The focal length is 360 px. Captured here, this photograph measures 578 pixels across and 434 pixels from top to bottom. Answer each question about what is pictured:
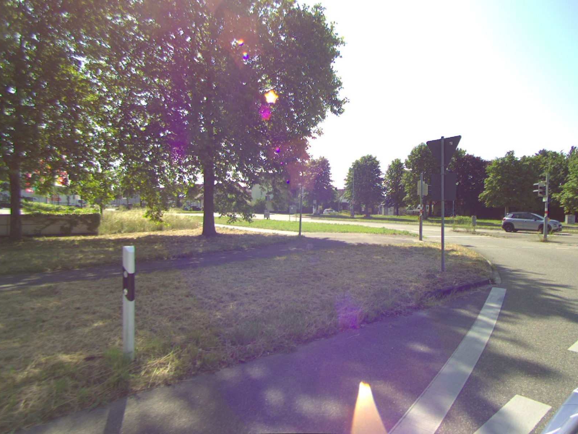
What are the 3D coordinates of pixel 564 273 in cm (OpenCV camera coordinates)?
(685, 134, 875)

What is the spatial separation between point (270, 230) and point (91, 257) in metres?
14.8

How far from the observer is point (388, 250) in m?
12.8

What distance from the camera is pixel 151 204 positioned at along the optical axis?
22601 mm

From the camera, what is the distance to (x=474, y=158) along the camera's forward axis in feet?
223

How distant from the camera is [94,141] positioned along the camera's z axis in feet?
59.5

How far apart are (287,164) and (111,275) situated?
1124 cm

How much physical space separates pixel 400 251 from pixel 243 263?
571cm

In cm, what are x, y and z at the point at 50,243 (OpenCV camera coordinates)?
(-1113, 121, 1707)

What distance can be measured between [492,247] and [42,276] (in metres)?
16.1

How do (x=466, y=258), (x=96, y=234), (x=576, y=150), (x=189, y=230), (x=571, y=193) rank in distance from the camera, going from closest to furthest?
(x=466, y=258) < (x=96, y=234) < (x=189, y=230) < (x=571, y=193) < (x=576, y=150)

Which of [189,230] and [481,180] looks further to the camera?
[481,180]

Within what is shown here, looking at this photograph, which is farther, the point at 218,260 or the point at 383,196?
the point at 383,196

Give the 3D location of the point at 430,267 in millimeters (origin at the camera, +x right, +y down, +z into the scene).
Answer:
(3278, 1131, 8240)

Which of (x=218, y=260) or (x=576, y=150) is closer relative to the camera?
(x=218, y=260)

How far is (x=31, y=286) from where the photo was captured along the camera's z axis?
7316mm

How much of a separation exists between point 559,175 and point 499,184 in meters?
18.1

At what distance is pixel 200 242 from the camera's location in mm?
17884

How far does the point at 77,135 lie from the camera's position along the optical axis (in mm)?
19166

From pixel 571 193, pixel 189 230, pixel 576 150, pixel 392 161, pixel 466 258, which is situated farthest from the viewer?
pixel 392 161

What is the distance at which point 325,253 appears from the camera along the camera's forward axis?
38.6 ft

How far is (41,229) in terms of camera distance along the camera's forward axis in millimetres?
20718

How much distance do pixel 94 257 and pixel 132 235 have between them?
11878mm
